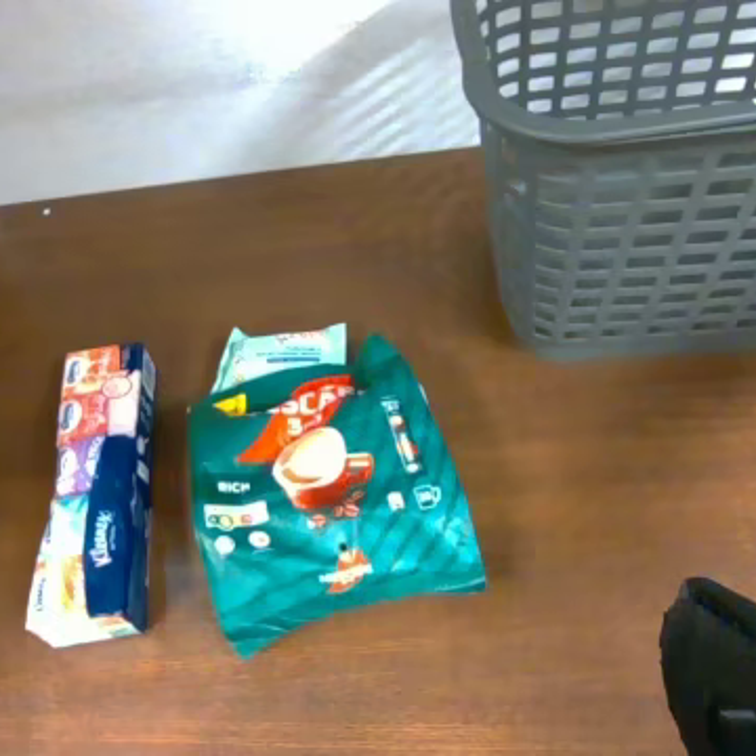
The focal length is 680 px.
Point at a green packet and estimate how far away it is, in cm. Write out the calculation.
Position in the image: (326, 494)
Opposite edges: (195, 529), (448, 457)
Span in pixels = sqrt((448 - 195)^2 + (529 - 457)^2) = 263 px
Actual span ≈ 19.2 cm
Distance = focal length * actual span / span in pixels = 680 * 19.2 / 263 = 49.6 cm
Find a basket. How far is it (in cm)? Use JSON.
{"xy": [746, 148], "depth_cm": 39.6}
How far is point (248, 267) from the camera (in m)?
0.764
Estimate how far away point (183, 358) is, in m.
0.697
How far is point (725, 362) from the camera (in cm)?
60.5
